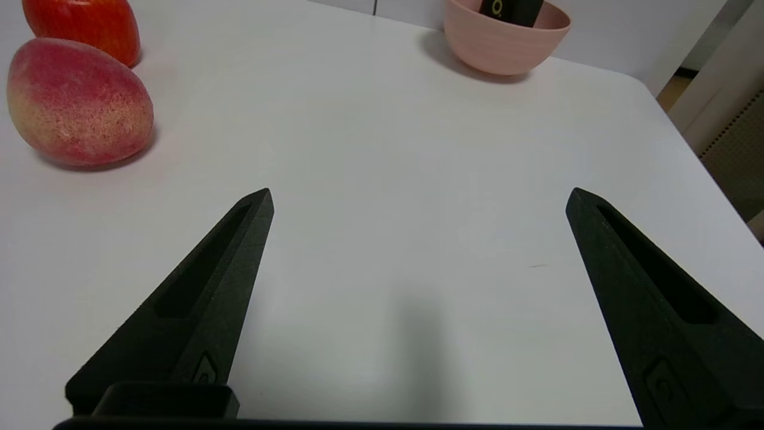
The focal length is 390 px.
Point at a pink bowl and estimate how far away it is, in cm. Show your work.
Position in the image: (499, 46)
Endpoints: (446, 36), (561, 39)
Size in the image = sqrt((561 - 446)^2 + (39 - 36)^2) = 115 px
Physical size: about 12.5 cm
Depth = focal length * physical size / size in the image = 390 * 12.5 / 115 = 42.4 cm
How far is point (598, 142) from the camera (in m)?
0.395
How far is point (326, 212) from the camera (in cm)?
26.8
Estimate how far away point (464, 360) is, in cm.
20.7
